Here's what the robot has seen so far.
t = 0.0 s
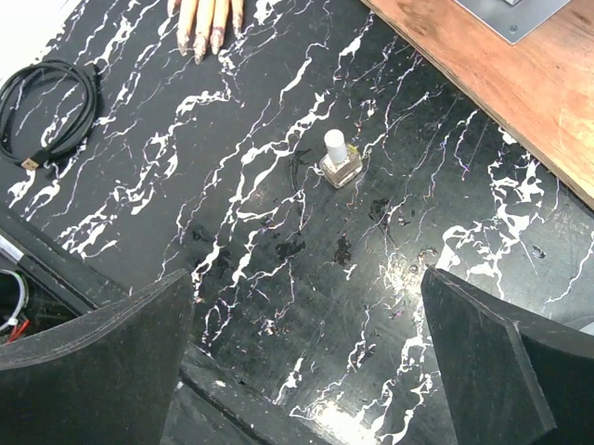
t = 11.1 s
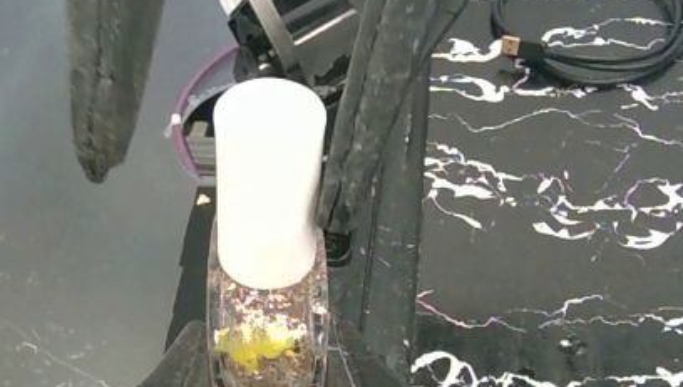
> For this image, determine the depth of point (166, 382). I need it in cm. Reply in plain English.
The estimated depth of point (166, 382) from the camera is 10.0 cm.
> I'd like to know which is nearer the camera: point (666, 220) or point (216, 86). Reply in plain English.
Depth-wise, of point (666, 220) and point (216, 86), the nearer is point (666, 220).
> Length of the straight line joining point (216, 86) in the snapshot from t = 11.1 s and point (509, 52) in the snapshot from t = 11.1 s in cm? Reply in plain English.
Measured point to point, point (216, 86) in the snapshot from t = 11.1 s and point (509, 52) in the snapshot from t = 11.1 s are 21.8 cm apart.
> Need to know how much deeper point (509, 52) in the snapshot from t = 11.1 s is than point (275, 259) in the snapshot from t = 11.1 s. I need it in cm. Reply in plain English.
The difference in camera distance, point (509, 52) in the snapshot from t = 11.1 s minus point (275, 259) in the snapshot from t = 11.1 s, is 43.2 cm.
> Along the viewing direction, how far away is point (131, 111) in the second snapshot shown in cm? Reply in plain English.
Point (131, 111) in the second snapshot shown appears at a camera distance of 11.1 cm.
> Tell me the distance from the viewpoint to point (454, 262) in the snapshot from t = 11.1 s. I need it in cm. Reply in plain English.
The z-distance from the camera to point (454, 262) in the snapshot from t = 11.1 s is 45.5 cm.
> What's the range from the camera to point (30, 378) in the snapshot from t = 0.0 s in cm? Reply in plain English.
The camera sees point (30, 378) in the snapshot from t = 0.0 s at a depth of 7.4 cm.
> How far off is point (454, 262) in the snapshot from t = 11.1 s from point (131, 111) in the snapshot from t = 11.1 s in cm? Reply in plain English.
distance from point (131, 111) in the snapshot from t = 11.1 s to point (454, 262) in the snapshot from t = 11.1 s is roughly 36.4 cm
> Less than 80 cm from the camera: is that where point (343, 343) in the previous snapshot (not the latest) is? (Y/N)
Y
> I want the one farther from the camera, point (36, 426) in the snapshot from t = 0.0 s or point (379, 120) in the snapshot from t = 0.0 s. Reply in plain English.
Of the two, point (36, 426) in the snapshot from t = 0.0 s and point (379, 120) in the snapshot from t = 0.0 s, the farther is point (379, 120) in the snapshot from t = 0.0 s.
